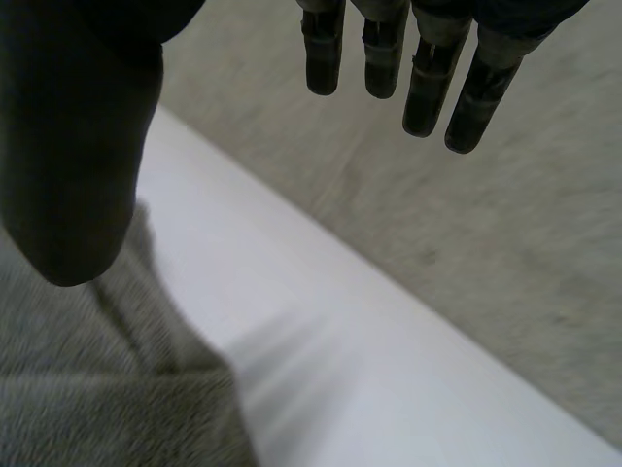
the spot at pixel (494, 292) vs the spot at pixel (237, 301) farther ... The spot at pixel (494, 292).
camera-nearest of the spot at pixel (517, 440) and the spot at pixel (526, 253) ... The spot at pixel (517, 440).
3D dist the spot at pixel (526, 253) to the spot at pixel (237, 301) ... 42.1 centimeters.
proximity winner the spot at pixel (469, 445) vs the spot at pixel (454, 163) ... The spot at pixel (469, 445).
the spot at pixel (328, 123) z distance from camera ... 67.1 centimeters.
